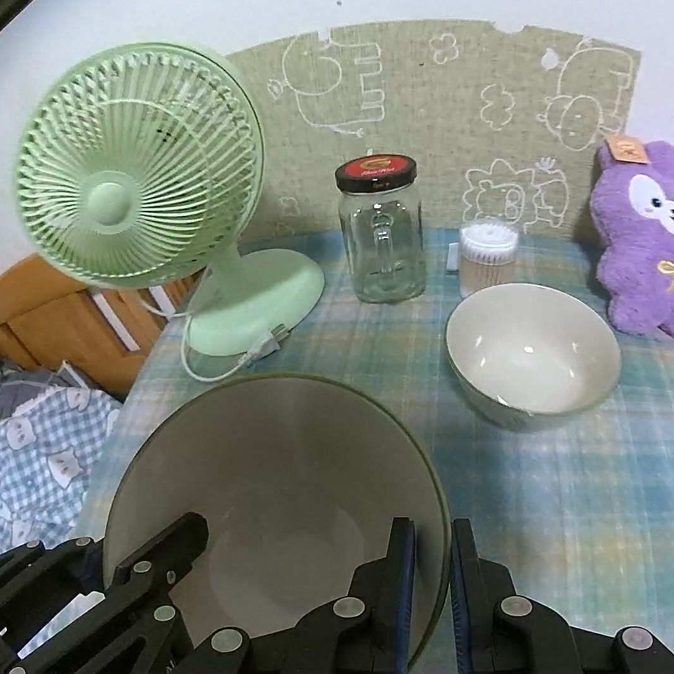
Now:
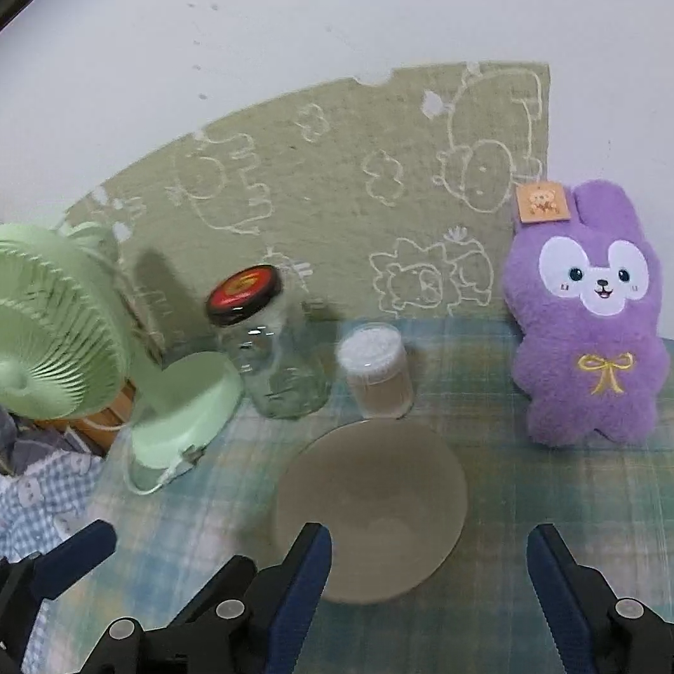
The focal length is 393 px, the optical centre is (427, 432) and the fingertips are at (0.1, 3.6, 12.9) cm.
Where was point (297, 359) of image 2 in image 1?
[417, 241]
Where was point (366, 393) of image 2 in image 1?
[483, 275]
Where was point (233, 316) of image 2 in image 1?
[373, 185]
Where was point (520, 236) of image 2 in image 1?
[610, 170]
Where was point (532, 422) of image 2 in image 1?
[618, 313]
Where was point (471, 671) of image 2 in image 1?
[616, 504]
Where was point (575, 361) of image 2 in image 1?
[656, 264]
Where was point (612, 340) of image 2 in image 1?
out of view
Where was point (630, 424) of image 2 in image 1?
out of view
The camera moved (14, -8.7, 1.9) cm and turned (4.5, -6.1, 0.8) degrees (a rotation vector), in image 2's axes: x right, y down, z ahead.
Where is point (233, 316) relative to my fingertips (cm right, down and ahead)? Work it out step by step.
Same point in image 1: (373, 185)
Lens distortion: too large to triangulate
Depth by eye ≈ 27.1 cm
Right of the camera ≈ -15.2 cm
Down from the camera ≈ -9.1 cm
Offset = (right, down, depth) - fingertips = (-15.2, -9.1, 27.1) - (0.1, 3.6, 12.9) = (-15.3, -12.7, 14.2) cm
Between the fingers? no
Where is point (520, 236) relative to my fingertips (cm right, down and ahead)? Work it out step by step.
Same point in image 1: (610, 170)
Lens distortion: too large to triangulate
Depth by eye ≈ 27.8 cm
Right of the camera ≈ 7.4 cm
Down from the camera ≈ -15.5 cm
Offset = (right, down, depth) - fingertips = (7.4, -15.5, 27.8) - (0.1, 3.6, 12.9) = (7.3, -19.1, 14.9) cm
Between the fingers? no
